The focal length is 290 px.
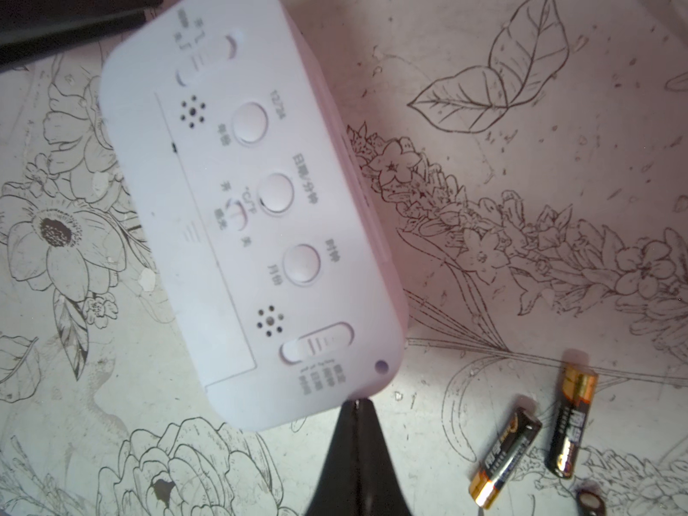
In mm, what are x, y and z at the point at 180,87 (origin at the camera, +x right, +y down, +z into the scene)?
(-55, -53, 98)

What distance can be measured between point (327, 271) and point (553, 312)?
0.10m

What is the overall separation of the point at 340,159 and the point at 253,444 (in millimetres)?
147

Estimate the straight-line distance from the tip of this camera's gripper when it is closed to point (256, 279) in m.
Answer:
0.05

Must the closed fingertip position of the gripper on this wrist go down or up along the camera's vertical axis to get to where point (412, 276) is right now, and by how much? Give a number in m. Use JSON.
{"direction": "up", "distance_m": 0.041}

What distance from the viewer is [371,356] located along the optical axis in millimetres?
92

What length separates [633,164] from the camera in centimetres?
11.0

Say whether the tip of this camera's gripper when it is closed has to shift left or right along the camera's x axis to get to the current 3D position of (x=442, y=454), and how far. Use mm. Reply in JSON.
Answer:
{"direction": "right", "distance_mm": 42}

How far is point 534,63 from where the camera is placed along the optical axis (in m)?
0.11

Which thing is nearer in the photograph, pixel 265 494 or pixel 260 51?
pixel 260 51

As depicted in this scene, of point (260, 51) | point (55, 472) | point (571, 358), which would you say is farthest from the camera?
point (55, 472)

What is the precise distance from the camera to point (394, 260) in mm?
134

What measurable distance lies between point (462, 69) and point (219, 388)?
5.98 inches

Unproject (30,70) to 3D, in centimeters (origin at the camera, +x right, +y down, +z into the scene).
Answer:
(-17.9, -10.0, 17.2)

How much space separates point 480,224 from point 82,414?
0.816ft

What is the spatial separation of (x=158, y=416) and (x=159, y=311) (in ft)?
0.19

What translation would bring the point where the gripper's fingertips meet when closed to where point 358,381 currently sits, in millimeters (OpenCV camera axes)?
(0, -12, -2)

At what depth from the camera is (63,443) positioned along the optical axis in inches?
7.49

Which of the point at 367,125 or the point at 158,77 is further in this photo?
the point at 367,125

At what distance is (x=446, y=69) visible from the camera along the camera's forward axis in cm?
12.2

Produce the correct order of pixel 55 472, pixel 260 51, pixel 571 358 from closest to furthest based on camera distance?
pixel 260 51 → pixel 571 358 → pixel 55 472

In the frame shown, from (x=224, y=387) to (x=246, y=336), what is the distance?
0.77 inches

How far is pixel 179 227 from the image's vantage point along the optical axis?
0.337ft

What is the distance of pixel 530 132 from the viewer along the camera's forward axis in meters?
0.12

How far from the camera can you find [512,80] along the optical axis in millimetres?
117

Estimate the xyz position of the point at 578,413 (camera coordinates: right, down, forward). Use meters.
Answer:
(0.094, 0.058, 0.113)

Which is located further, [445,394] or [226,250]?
[445,394]
